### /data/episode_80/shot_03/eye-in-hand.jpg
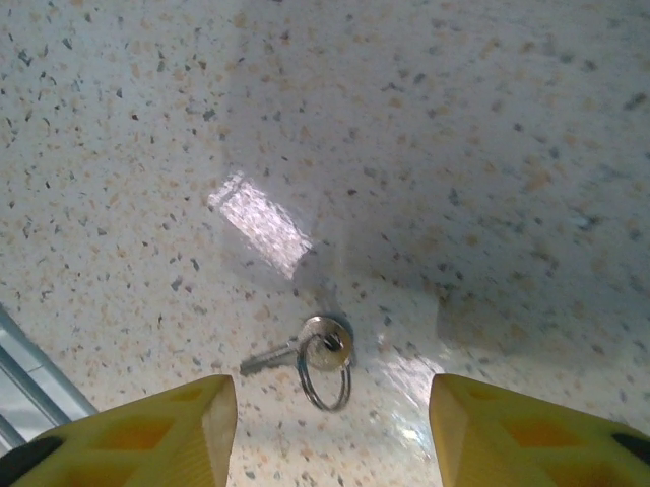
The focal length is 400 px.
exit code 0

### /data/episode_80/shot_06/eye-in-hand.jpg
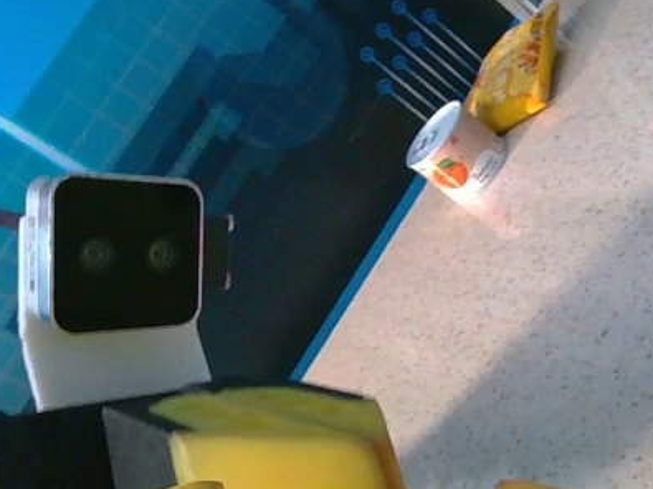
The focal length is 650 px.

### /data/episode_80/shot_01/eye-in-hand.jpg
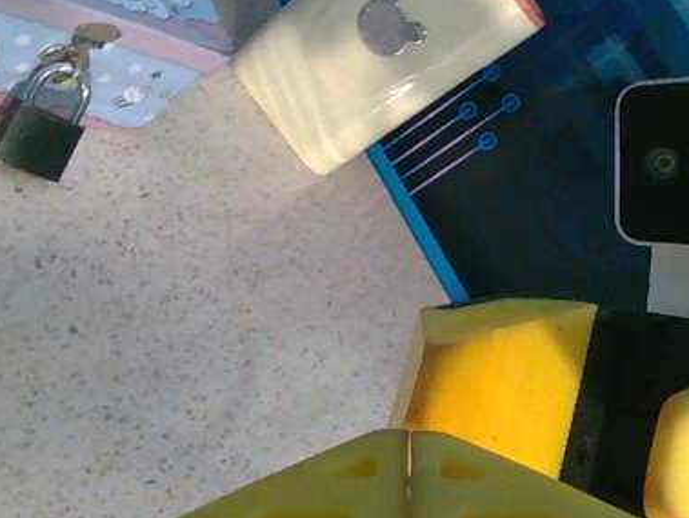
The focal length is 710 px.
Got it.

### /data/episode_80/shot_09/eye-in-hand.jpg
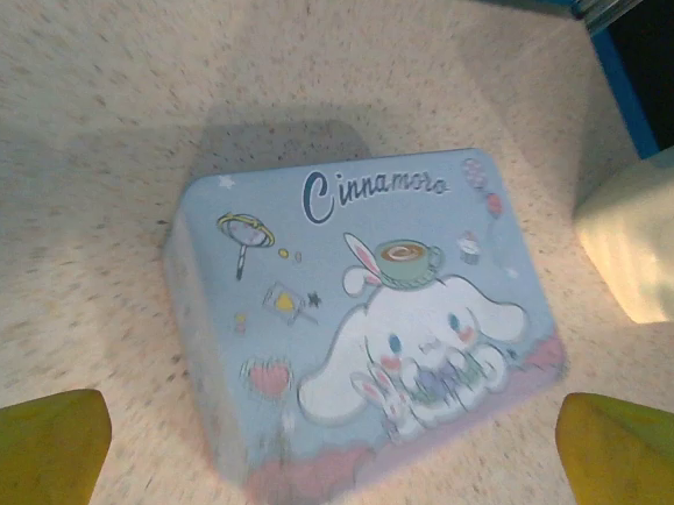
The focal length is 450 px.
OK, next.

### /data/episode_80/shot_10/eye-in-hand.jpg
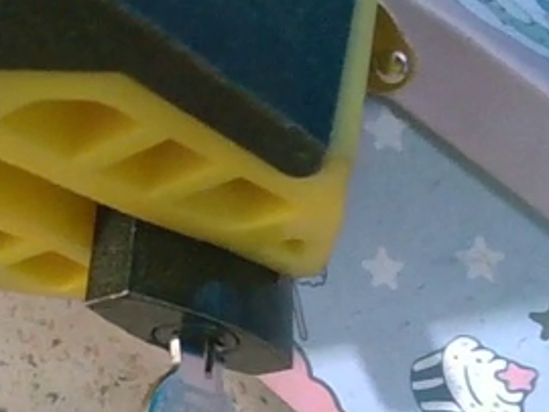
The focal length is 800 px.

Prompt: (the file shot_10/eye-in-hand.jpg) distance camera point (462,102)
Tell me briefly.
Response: 0.119m from the camera.

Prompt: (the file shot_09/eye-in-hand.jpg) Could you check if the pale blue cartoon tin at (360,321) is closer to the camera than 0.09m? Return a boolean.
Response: false

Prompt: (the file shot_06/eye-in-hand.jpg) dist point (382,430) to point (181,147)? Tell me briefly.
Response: approx 0.664m

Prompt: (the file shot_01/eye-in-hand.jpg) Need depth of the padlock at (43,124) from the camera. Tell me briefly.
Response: It's about 0.307m away.

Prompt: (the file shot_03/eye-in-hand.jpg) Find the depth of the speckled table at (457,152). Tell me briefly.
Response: Roughly 0.096m from the viewpoint.

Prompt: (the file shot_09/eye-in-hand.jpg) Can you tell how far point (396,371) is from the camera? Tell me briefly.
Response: Roughly 0.185m.

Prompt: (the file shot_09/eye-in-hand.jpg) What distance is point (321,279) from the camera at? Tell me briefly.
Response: Approximately 0.180m.

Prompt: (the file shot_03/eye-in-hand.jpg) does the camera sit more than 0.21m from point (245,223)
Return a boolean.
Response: false

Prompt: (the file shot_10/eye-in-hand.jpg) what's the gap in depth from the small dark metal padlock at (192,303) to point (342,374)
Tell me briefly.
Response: I'd say 0.058m.

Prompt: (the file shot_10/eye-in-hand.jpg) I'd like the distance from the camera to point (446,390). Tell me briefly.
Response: About 0.138m from the camera.

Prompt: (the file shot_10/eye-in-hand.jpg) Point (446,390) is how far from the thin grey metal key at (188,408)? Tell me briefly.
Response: Somewhere around 0.058m.

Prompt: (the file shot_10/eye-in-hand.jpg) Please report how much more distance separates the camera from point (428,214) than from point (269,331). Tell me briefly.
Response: 0.031m farther.

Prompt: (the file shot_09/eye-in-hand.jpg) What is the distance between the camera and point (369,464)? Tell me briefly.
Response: Close to 0.169m.

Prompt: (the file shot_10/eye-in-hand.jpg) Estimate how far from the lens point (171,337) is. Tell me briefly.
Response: That's 0.097m.

